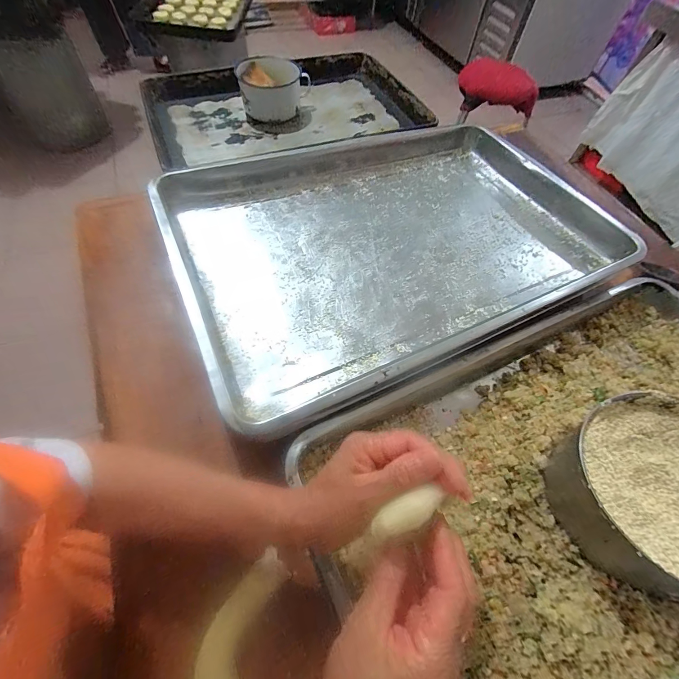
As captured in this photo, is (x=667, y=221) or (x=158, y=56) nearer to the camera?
(x=667, y=221)

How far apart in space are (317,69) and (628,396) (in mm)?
1106

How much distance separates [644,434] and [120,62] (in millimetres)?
2738

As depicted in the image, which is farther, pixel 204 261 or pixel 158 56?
pixel 158 56

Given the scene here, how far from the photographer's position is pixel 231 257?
458mm

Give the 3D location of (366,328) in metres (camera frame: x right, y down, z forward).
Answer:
(0.034, -0.014, 0.428)

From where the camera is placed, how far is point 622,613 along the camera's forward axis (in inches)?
10.03

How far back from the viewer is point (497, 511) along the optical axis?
0.321 meters

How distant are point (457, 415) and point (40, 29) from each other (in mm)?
2092

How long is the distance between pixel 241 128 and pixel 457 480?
2.932 ft

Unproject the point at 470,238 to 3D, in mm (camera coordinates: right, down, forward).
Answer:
(202, -157, 527)

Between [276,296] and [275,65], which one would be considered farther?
[275,65]

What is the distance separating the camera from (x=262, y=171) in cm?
51.5

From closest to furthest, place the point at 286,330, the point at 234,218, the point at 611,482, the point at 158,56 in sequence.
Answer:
the point at 611,482
the point at 286,330
the point at 234,218
the point at 158,56

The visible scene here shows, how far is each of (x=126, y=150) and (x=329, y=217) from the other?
175.5cm

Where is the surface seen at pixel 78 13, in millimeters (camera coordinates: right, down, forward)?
(-1248, -1557, 1625)

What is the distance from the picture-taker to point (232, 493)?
9.90 inches

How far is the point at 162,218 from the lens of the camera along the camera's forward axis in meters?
0.416

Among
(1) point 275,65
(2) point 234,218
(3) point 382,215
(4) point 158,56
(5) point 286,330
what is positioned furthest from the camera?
(4) point 158,56

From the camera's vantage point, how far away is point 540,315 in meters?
0.442

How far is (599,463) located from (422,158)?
56.7 cm

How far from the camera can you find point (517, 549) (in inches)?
11.83

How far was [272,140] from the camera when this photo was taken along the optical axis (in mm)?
800
